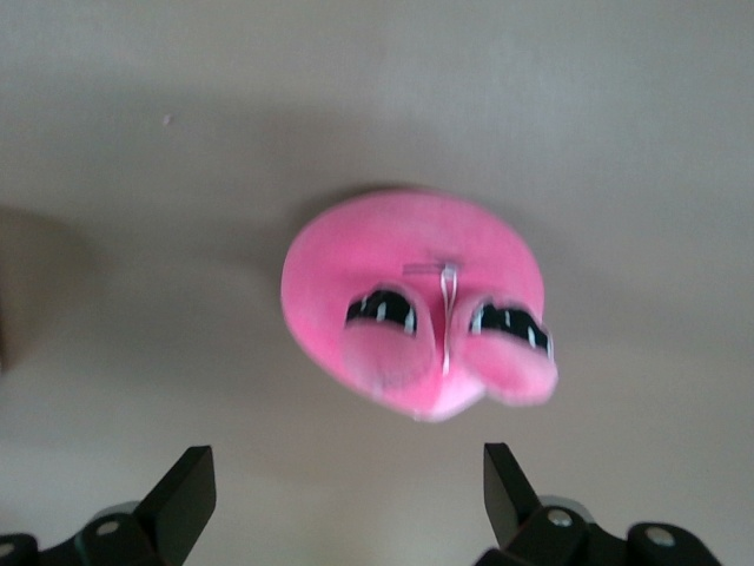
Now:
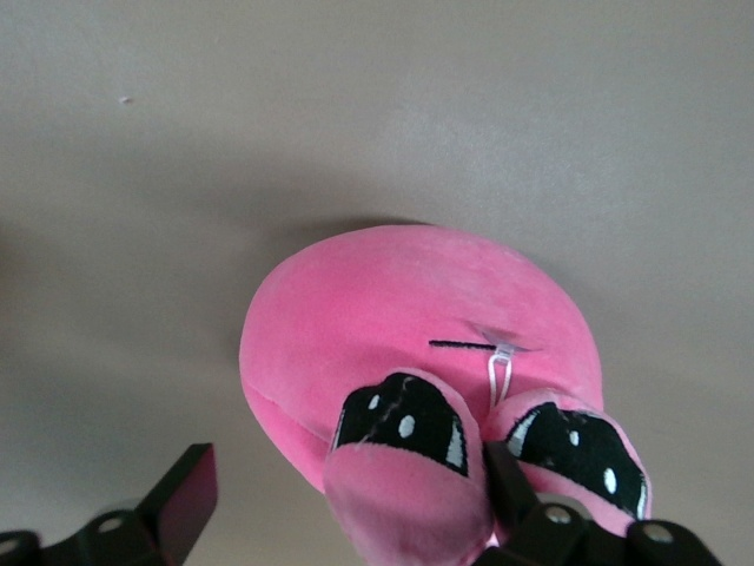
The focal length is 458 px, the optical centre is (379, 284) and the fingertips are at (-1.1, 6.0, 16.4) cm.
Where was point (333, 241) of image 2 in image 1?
[339, 207]
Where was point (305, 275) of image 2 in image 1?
[319, 234]
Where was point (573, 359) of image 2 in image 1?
[507, 271]
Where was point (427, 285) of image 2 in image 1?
[401, 233]
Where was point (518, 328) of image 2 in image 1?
[465, 254]
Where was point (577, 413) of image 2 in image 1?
[506, 303]
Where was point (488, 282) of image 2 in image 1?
[445, 227]
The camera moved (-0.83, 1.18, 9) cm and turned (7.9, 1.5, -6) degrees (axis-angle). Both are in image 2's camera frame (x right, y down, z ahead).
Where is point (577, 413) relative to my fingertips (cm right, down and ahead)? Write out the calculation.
In image 1: (506, 303)
Lens distortion: small
Corrected for the turn = (506, 303) rotated by (-7.9, -1.5, 6) degrees = (489, 379)
Shift in x = 489 - 577 = -88 px
Pixels from centre = 489 - 379 = 110 px
Depth = (focal length · move right - pixels from centre · move ahead) / shift = (458 · (-0.83) - 110 · 9) / (-88) = (-380.14 - 990) / (-88) = -1370.14 / (-88) = 15.6 cm
Right of the camera = (x - centre x) · depth / focal length = (577 - 379) · 15.6 / 458 = 6.7 cm
Down from the camera = (y - centre y) · depth / focal length = (413 - 284) · 15.6 / 458 = 4.4 cm
Offset = (right, down, depth) - fingertips = (6.7, 4.4, 15.6) - (-1.1, 6.0, 16.4) = (7.8, -1.6, -0.8) cm
Is that point where the fingertips would close? no
